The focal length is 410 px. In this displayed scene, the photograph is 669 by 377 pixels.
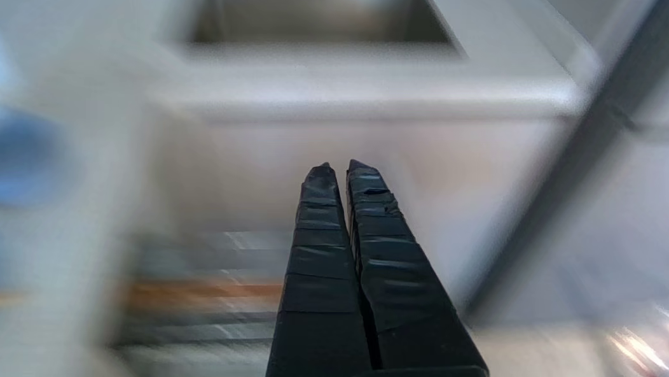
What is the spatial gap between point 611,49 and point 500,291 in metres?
0.625

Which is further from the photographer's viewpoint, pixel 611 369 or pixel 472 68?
pixel 611 369

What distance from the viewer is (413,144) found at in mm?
749

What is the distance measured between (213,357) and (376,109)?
0.490 m

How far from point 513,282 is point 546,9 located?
0.592 metres

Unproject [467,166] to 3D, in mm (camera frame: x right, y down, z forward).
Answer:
(251, -41, 806)

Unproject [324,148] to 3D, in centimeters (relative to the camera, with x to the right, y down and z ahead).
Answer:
(-2.0, -6.9, 73.2)

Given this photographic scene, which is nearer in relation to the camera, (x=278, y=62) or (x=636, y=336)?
(x=278, y=62)

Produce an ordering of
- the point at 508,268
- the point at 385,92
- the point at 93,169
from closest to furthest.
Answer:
the point at 93,169 → the point at 385,92 → the point at 508,268

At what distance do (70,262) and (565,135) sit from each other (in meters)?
0.792

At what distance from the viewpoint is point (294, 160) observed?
2.439 feet

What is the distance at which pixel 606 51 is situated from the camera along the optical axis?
650 millimetres

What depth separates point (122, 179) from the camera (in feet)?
1.573

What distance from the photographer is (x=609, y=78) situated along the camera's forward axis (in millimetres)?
680

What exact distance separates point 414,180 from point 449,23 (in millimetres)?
302

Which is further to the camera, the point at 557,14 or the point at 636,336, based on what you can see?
the point at 636,336

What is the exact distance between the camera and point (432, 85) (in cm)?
65.0

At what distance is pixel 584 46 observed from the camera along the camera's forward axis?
2.170ft

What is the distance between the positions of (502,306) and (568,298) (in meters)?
0.168

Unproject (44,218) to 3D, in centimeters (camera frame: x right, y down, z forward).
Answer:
(-30.3, 3.1, 41.0)

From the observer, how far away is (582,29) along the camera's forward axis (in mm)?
670

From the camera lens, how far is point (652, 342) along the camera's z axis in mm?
1128

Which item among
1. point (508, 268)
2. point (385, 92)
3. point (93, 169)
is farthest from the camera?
point (508, 268)
